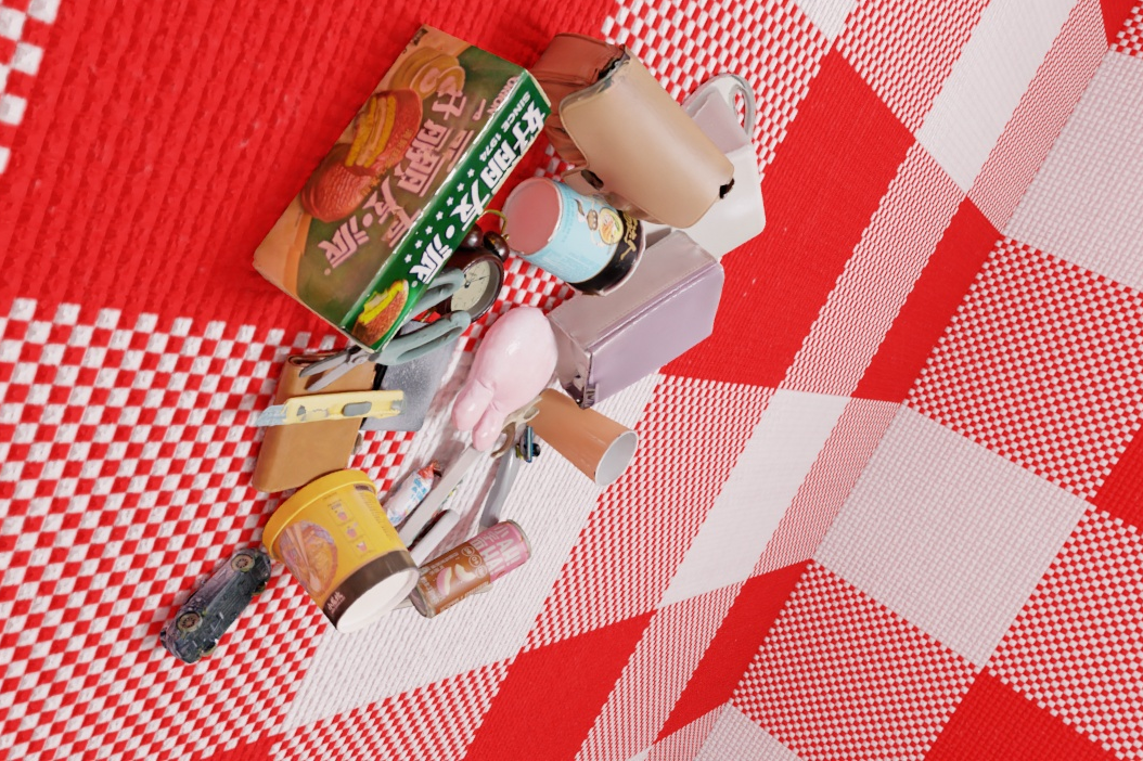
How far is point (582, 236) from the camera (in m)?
0.930
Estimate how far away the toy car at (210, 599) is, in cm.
91.8
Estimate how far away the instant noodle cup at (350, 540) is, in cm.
94.0
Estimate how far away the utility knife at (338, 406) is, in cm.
88.0
